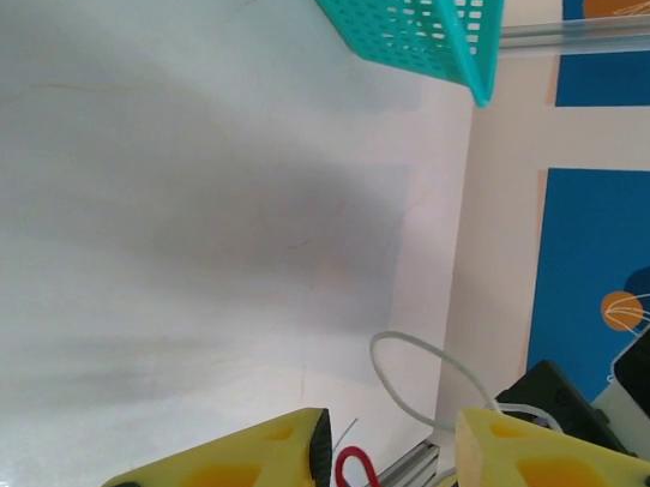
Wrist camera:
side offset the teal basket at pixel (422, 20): right by 1.9 cm
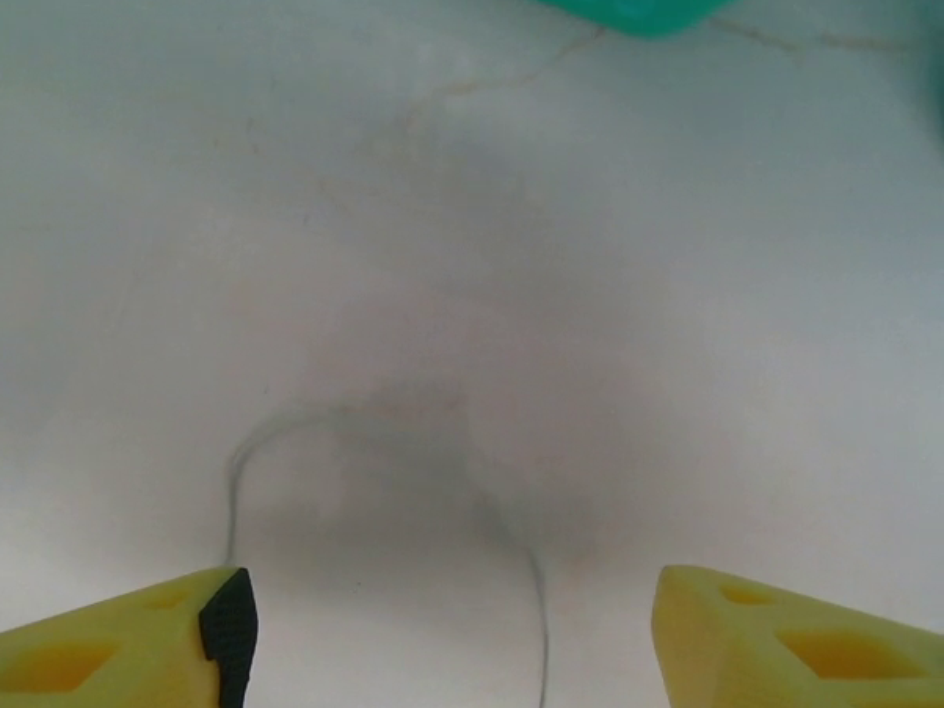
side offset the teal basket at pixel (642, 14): right by 3.9 cm
